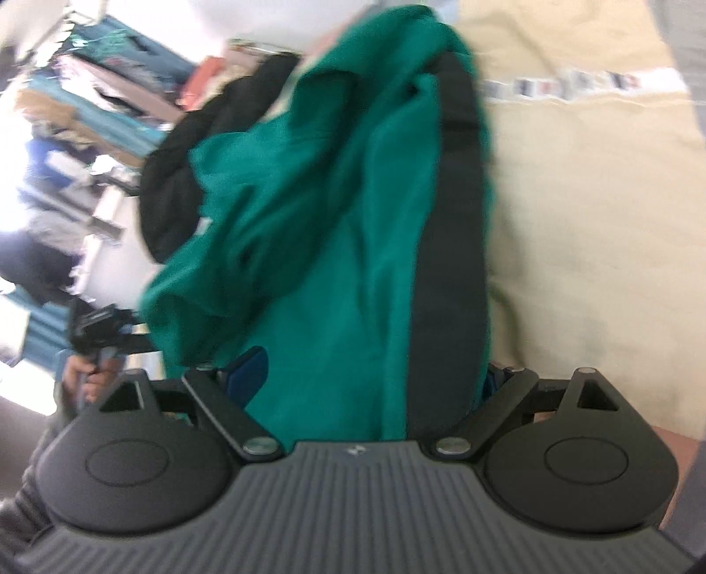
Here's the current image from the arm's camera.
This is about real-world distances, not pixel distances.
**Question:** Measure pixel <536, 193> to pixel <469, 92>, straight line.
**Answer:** 99 mm

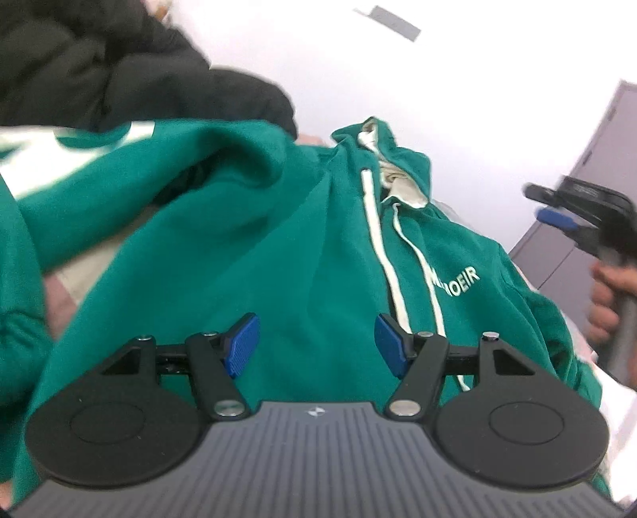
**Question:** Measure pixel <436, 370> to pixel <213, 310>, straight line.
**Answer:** 134 mm

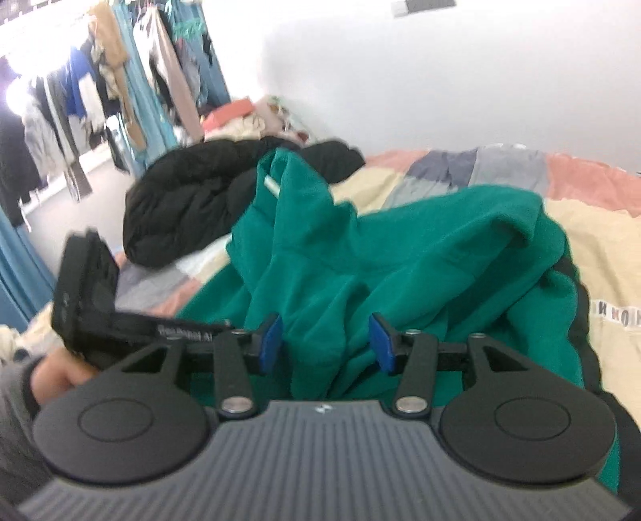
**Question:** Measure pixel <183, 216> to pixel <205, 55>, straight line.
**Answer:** 1559 mm

